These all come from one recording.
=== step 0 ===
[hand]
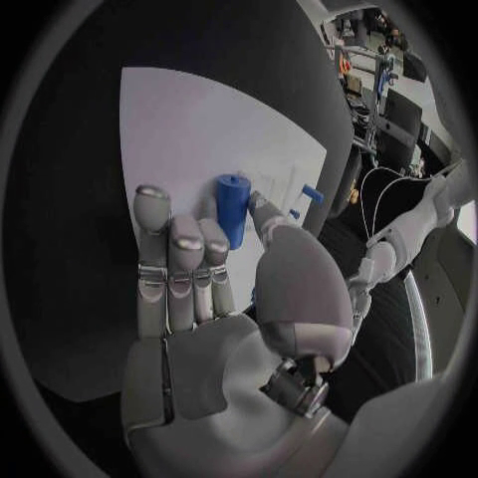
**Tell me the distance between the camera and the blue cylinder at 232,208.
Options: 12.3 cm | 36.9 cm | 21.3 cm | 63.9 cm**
12.3 cm

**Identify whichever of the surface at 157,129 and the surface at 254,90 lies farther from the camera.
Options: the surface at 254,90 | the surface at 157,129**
the surface at 254,90

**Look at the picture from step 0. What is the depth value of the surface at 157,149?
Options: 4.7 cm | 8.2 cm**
8.2 cm

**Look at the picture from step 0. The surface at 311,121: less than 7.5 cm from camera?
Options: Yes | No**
No

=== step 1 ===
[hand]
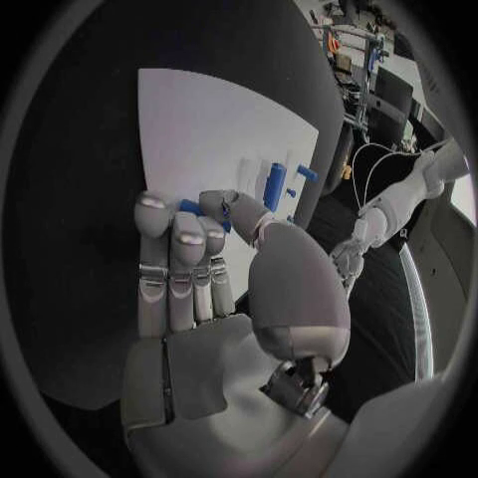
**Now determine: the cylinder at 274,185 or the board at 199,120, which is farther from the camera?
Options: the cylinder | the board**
the cylinder

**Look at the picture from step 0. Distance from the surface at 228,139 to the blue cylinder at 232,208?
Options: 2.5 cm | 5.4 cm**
5.4 cm

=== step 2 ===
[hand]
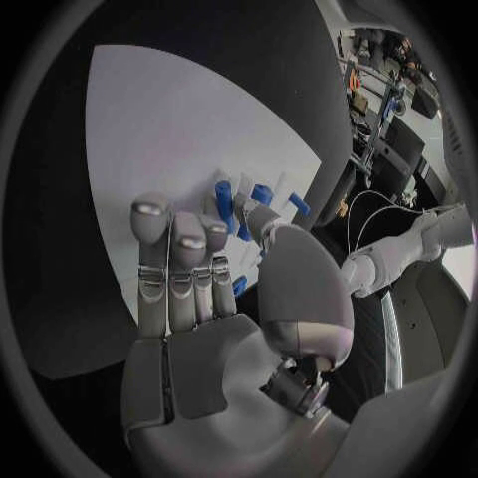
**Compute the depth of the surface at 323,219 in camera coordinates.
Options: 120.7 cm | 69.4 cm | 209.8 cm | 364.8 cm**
120.7 cm

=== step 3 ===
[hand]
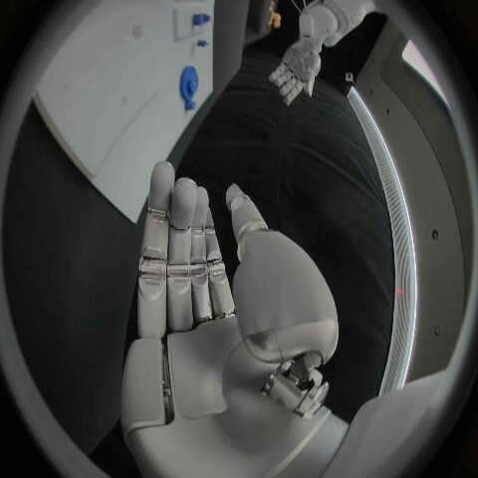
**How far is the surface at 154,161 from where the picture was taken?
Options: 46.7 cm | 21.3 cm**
21.3 cm

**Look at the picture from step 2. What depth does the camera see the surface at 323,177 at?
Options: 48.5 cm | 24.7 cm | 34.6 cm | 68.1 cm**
34.6 cm

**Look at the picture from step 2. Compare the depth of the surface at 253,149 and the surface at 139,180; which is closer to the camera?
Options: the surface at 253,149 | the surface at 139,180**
the surface at 139,180

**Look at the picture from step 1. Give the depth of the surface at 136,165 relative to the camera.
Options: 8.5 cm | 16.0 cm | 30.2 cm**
8.5 cm

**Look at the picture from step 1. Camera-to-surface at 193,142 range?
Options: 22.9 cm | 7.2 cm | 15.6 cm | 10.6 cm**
10.6 cm

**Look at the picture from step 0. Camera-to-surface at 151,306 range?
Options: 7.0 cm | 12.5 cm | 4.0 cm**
7.0 cm

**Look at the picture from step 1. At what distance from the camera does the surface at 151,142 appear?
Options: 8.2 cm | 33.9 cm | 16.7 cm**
8.2 cm

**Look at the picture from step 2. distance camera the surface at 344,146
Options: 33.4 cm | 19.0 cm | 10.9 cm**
33.4 cm

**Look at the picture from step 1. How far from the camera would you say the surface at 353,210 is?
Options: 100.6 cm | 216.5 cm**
216.5 cm

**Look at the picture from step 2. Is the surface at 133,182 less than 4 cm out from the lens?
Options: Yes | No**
No

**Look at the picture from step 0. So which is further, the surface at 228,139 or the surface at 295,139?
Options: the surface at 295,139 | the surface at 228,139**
the surface at 295,139

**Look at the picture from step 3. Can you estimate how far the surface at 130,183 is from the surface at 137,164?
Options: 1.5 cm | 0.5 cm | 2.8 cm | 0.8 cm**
2.8 cm

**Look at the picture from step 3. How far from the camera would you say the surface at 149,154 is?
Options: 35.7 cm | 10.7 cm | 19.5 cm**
19.5 cm

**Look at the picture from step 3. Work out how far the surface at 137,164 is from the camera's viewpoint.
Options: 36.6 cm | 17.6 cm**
17.6 cm

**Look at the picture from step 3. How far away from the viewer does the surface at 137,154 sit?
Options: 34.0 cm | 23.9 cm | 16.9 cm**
16.9 cm

